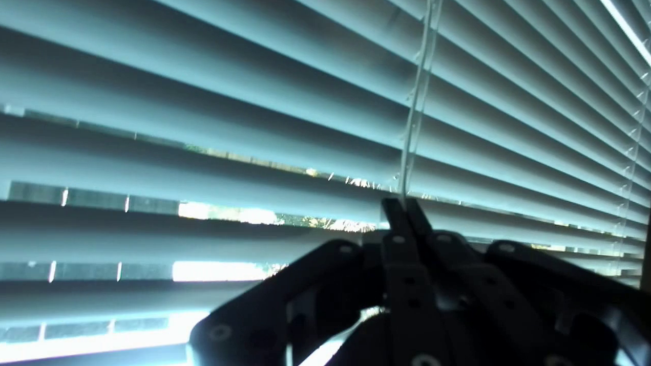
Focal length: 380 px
The distance from the camera to pixel (466, 297) is 10 cm.
Relative to the camera, pixel (441, 343) sits at a depth of 7 cm.
Pixel (343, 310) has a depth from the camera of 12 cm.
As the crow flies, pixel (513, 318) to pixel (432, 344) is 2 cm.
The camera is separated from pixel (291, 290) by 10 cm.
The distance separating pixel (343, 310) and pixel (466, 297) is roughly 4 cm.
